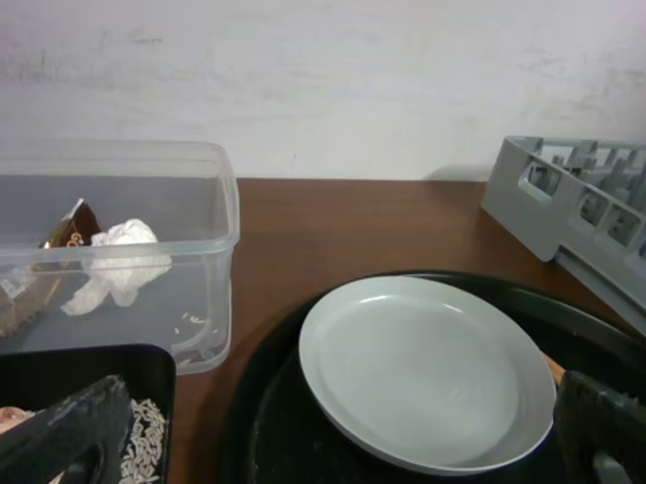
point (320, 424) depth from viewpoint: 11.3 in.
Euclidean the plate located at (420, 370)–point (268, 301): 5.8 in.
further back: the plate located at (420, 370) or point (619, 249): Point (619, 249).
how much farther point (567, 167) is than point (268, 301): 8.9 in.
camera range to point (0, 438): 2.7 in.
point (370, 113) distance to camera: 24.7 in.
point (218, 440) depth from viewpoint: 10.9 in.
3D dist point (320, 424) to point (218, 440): 2.6 in.
